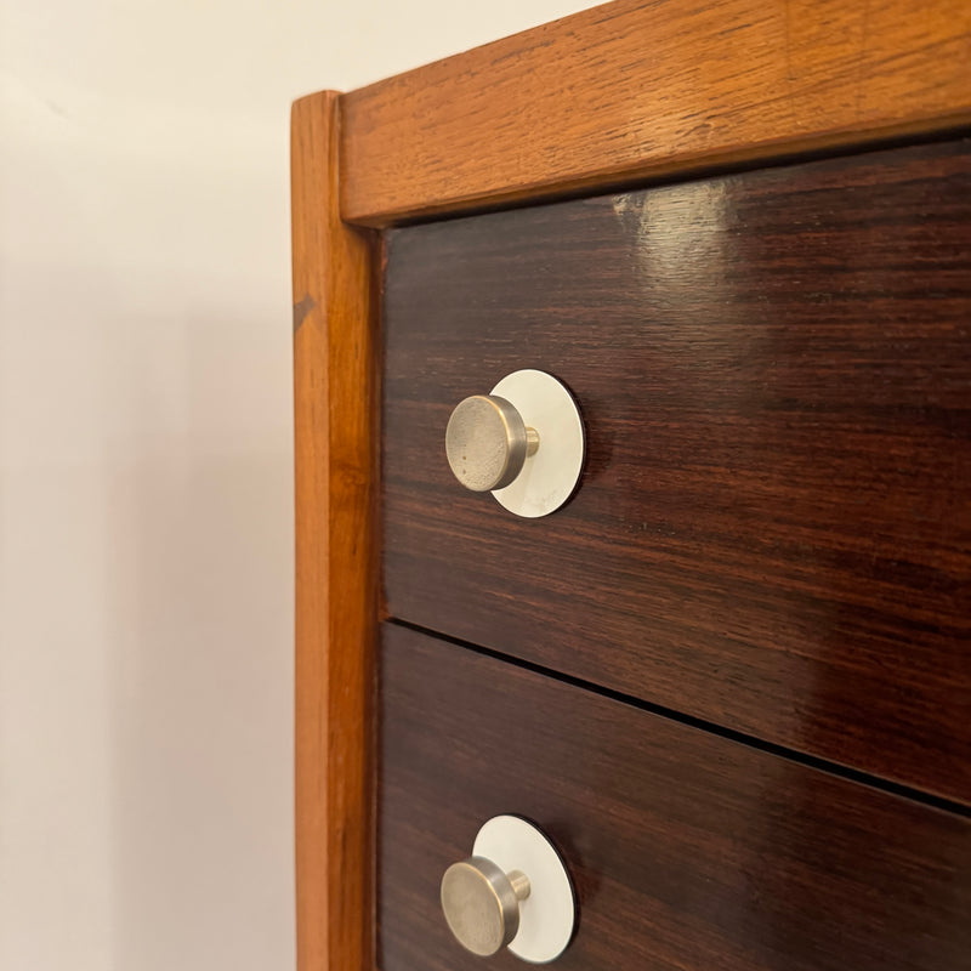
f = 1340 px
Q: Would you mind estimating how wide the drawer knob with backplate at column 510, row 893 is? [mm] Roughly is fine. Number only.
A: 48
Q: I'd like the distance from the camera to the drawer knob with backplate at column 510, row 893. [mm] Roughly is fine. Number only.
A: 423
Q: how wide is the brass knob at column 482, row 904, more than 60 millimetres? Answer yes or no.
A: no
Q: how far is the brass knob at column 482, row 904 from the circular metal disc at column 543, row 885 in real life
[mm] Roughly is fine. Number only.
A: 21
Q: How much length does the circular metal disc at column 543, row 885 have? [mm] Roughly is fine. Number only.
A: 48
